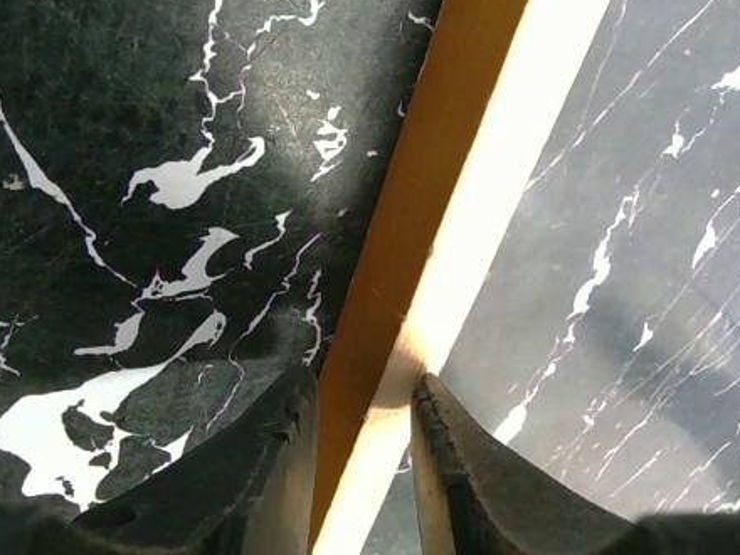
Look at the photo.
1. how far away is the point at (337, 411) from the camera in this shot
About 6.2 in
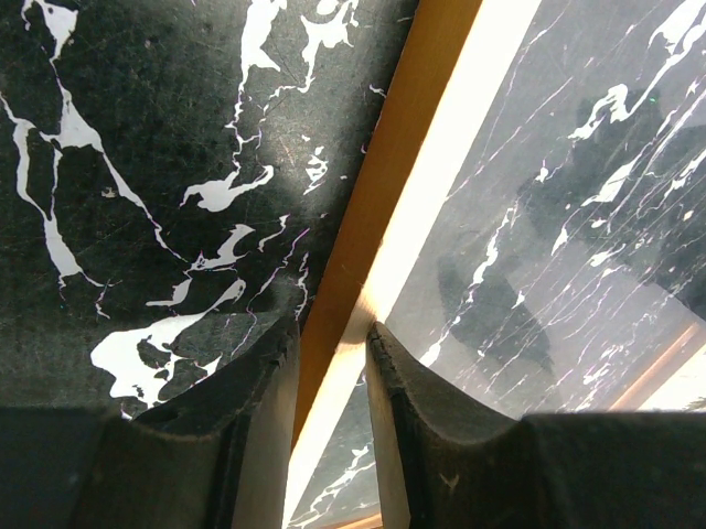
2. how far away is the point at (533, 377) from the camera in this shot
About 11.6 in
